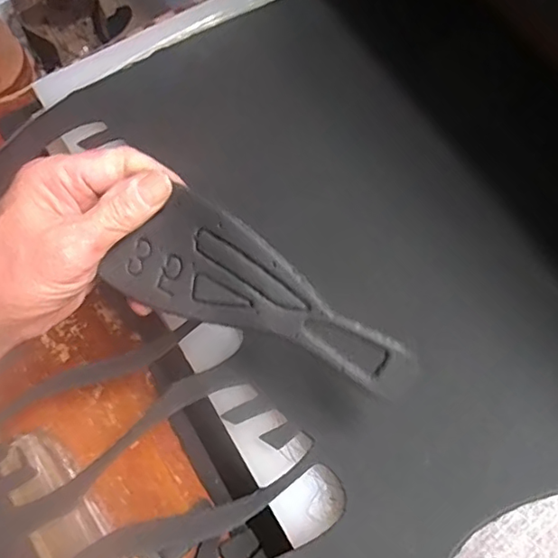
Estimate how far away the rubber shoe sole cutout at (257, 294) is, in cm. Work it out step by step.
Edges: (132, 232), (404, 392)
True size ≈ 15.5 cm
Apparent size = √((404 - 132)² + (392 - 232)²) = 316 px
Focal length ≈ 550 px
Distance = focal length · true size / apparent size = 550 · 15.5 / 316 = 27.0 cm
